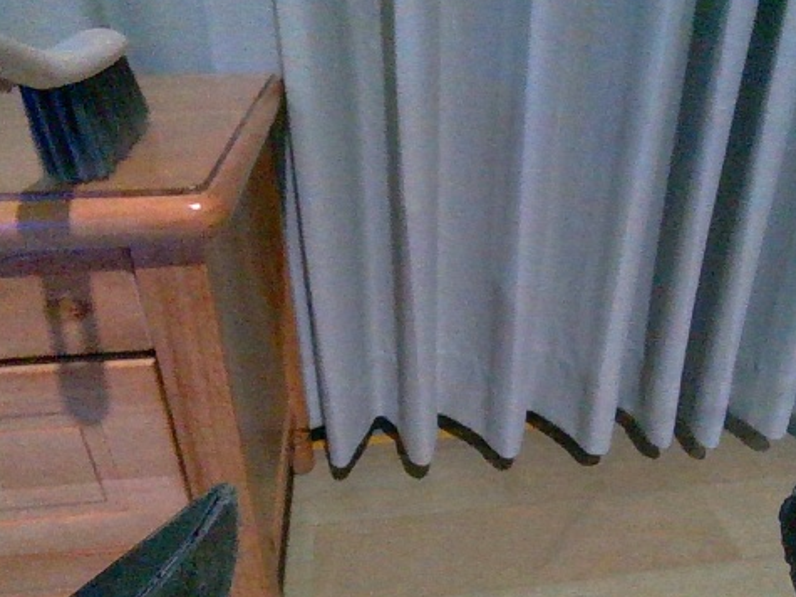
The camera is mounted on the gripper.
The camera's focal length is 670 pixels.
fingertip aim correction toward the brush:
218 mm to the left, 2 mm up
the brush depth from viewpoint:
381 mm
